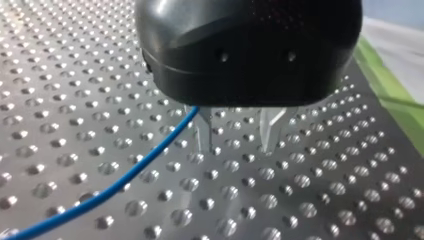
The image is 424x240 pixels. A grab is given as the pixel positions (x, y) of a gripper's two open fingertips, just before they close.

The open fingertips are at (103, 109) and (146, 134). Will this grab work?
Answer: No

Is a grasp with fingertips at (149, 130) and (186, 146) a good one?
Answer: No

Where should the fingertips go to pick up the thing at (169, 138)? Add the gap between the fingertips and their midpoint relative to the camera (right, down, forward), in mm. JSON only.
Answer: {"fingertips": [[123, 156], [162, 177]], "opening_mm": 24, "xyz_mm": [-36, 18, 150]}

